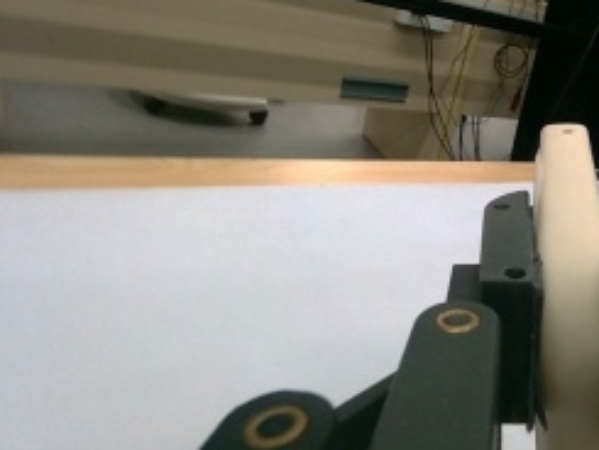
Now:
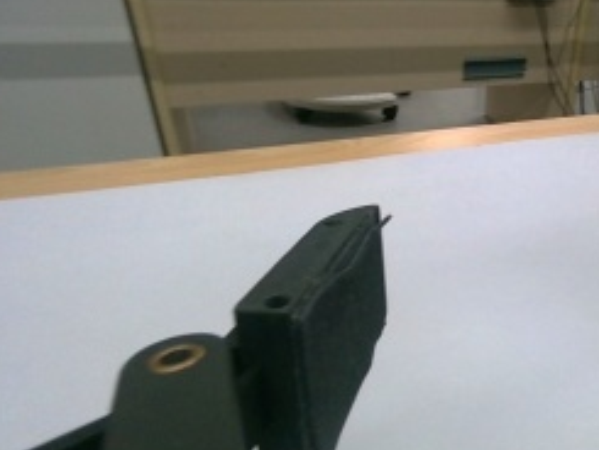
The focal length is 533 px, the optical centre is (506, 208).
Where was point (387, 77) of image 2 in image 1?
[255, 82]
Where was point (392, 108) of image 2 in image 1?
[261, 113]
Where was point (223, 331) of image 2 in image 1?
out of view
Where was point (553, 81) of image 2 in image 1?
[434, 112]
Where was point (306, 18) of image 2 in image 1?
[167, 4]
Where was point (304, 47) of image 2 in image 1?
[160, 35]
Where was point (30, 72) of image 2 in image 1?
out of view
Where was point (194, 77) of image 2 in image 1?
[8, 44]
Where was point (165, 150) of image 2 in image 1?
out of view
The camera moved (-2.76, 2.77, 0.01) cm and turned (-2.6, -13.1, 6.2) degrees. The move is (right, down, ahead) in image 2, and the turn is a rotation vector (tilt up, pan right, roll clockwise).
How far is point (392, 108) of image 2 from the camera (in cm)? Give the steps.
In image 1: (261, 113)
Lens distortion: small
Without the rotation = (261, 113) rotated by (2.6, 13.1, -6.2) degrees = (386, 115)
Shift in y = 115 - 108 = 7 px, too small to triangulate
Depth ≈ 216.2 cm
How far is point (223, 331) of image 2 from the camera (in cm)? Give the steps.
In image 1: out of view, so can't triangulate
Depth ≈ 26.9 cm
